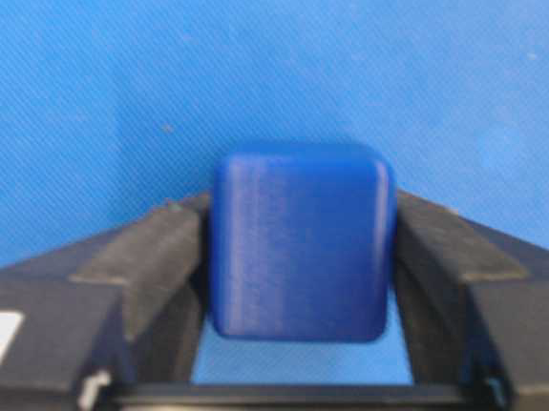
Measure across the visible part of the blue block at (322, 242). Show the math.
Actual size ≈ 3.8 cm
Edges: (210, 239), (392, 244)
Size in pixels = sqrt((392 - 210)^2 + (244 - 239)^2) = 182 px
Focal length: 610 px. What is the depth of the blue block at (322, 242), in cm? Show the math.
Depth = focal length * actual size / size in pixels = 610 * 3.8 / 182 = 12.7 cm
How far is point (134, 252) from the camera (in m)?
0.108
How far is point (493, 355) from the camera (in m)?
0.084
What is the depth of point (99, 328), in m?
0.086
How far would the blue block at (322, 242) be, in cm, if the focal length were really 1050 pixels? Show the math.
Depth = focal length * actual size / size in pixels = 1050 * 3.8 / 182 = 21.9 cm
